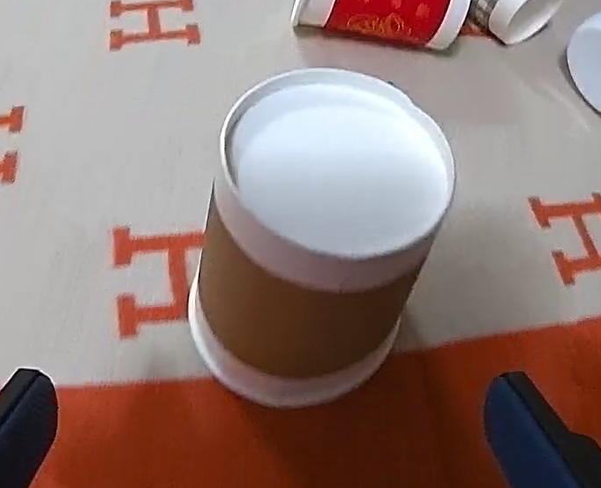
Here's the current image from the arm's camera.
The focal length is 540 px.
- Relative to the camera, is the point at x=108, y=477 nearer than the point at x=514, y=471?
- No.
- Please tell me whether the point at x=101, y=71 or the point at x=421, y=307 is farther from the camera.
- Between the point at x=101, y=71 and the point at x=421, y=307, the greater distance from the camera belongs to the point at x=101, y=71.
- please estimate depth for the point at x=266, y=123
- The estimated depth of the point at x=266, y=123 from the camera is 5 inches.
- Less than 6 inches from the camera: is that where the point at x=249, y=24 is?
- No.
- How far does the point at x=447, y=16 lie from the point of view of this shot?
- The camera depth at the point at x=447, y=16 is 9 inches.
